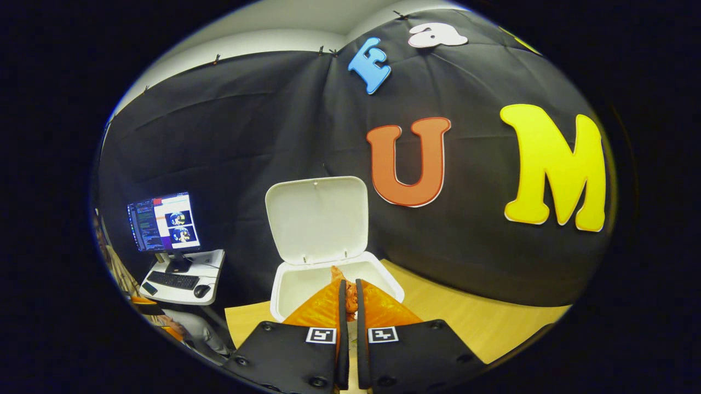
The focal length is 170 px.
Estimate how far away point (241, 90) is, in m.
0.695
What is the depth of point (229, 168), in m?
0.809
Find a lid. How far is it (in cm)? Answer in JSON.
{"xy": [317, 207], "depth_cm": 31.5}
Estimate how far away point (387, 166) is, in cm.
55.9
